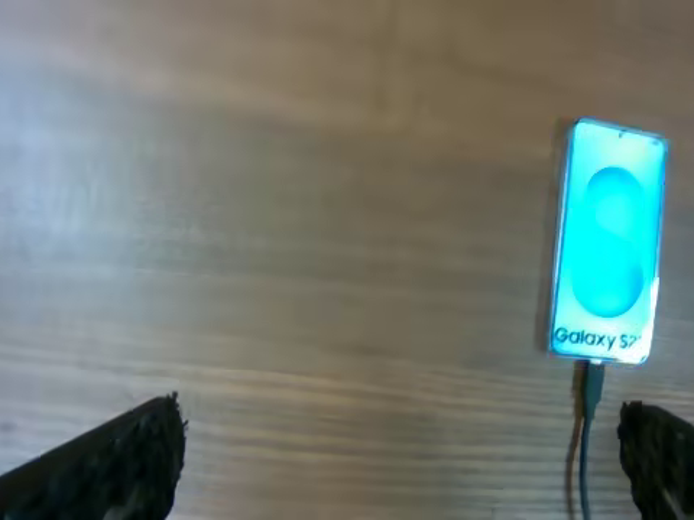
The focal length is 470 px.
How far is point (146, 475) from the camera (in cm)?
8.3
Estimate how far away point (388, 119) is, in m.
0.267
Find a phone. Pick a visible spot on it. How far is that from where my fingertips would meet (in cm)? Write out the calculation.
Where the fingertips would meet: pixel (406, 427), depth ≈ 9.5 cm
Phone: pixel (610, 202), depth ≈ 29.0 cm
Ahead = object depth - fingertip depth = 29.0 - 9.5 = 19.5 cm
Right of the fingertips ≈ 12.5 cm
Down from the fingertips ≈ -7.0 cm
Straight-line distance = sqrt(ahead^2 + right^2 + down^2) = sqrt(19.5^2 + 12.5^2 + (-7.0)^2) = 24.2 cm
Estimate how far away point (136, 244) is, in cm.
23.3
